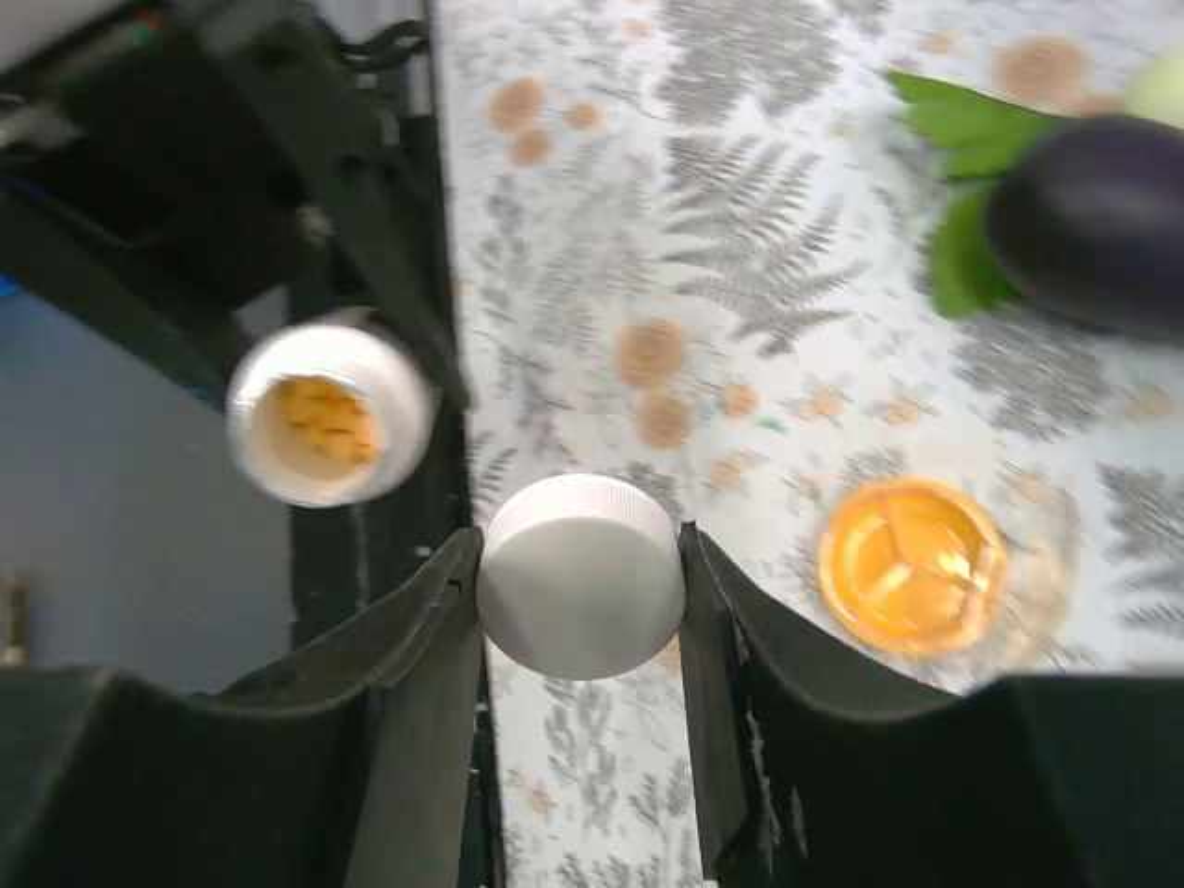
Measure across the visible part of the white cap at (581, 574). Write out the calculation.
Real span ~ 4.1 cm
Opposite edges: (581, 474), (581, 679)
Apparent span = 679 - 474 = 205 px
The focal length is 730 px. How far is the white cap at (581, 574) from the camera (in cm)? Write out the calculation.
Distance from the camera = focal length * real span / apparent span = 730 * 4.1 / 205 = 14.6 cm
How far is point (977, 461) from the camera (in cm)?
32.0
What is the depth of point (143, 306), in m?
0.196
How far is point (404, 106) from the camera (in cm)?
52.1
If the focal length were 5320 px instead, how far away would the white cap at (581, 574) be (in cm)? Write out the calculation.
Distance from the camera = focal length * real span / apparent span = 5320 * 4.1 / 205 = 106.4 cm
